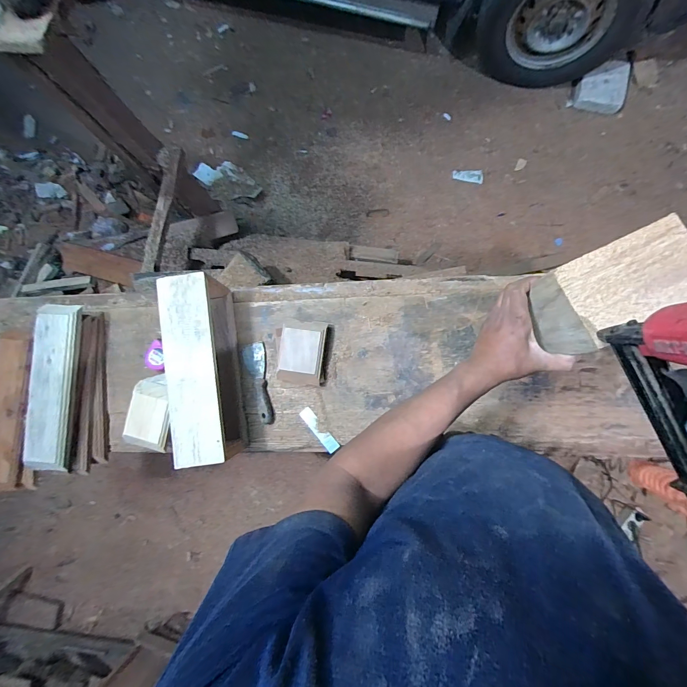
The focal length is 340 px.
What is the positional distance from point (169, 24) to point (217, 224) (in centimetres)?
155.4

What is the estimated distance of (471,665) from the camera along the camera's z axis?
18.2 centimetres

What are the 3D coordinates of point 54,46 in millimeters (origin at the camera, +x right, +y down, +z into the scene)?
(-664, -682, 783)

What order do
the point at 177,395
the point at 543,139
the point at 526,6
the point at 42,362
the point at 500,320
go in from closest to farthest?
the point at 500,320
the point at 177,395
the point at 42,362
the point at 526,6
the point at 543,139

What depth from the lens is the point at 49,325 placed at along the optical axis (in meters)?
0.84

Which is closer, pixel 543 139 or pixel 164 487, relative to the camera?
pixel 164 487

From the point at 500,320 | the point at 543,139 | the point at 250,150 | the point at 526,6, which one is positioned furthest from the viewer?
the point at 250,150

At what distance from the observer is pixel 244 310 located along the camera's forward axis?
87.3 cm

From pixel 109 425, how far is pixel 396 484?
2.826 feet

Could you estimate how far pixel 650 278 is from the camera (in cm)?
38.7

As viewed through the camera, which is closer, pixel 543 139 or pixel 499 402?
pixel 499 402

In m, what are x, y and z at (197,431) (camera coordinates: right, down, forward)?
(-0.310, 0.186, 0.722)

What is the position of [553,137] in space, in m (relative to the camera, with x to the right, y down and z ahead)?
(0.998, -0.977, 1.616)

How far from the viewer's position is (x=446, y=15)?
1.53 meters

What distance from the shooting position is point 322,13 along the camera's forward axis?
1744 mm

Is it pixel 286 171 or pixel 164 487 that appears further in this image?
pixel 286 171

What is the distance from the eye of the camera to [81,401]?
2.858ft

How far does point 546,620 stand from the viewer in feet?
0.68

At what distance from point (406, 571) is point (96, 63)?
2800 millimetres

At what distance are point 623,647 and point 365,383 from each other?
2.112 feet

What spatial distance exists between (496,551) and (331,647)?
0.14 m

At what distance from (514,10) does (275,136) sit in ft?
3.85

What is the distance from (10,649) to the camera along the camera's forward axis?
1482mm
